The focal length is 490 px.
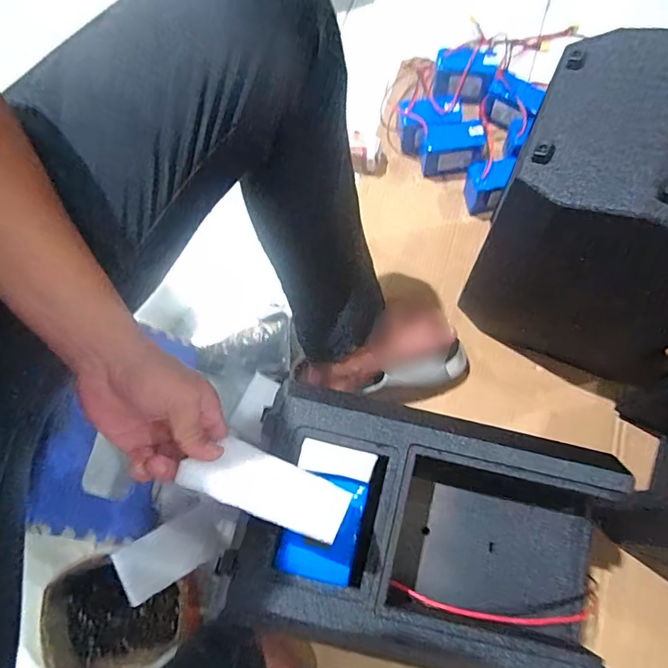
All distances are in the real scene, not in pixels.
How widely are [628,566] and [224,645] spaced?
0.583 m

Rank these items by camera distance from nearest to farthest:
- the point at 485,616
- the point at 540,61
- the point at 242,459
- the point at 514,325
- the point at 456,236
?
the point at 242,459 → the point at 485,616 → the point at 514,325 → the point at 456,236 → the point at 540,61

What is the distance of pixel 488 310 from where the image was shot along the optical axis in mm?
783

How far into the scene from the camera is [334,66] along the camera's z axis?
18.83 inches

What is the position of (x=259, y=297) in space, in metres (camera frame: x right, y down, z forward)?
(-0.119, -0.057, 0.835)

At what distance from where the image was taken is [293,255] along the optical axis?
0.589 m

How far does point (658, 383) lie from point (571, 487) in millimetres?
374

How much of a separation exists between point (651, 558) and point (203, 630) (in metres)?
0.642

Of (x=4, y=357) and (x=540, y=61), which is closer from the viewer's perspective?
(x=4, y=357)

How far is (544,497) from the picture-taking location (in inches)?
19.58

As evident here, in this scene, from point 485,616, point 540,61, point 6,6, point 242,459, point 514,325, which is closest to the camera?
point 242,459

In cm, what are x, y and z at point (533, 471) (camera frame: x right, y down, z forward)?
(19.3, 13.2, 44.0)

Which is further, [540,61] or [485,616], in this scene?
[540,61]

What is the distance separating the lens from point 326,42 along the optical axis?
458 millimetres

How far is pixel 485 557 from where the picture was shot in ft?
1.595

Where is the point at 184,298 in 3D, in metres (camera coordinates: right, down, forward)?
(-0.235, -0.053, 0.822)

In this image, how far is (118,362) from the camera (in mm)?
368

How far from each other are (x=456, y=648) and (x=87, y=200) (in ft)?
1.618

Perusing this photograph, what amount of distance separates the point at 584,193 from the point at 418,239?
445 mm

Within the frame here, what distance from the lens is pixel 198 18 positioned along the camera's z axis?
0.437 meters

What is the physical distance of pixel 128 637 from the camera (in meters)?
0.684

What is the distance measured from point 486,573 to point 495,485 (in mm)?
92
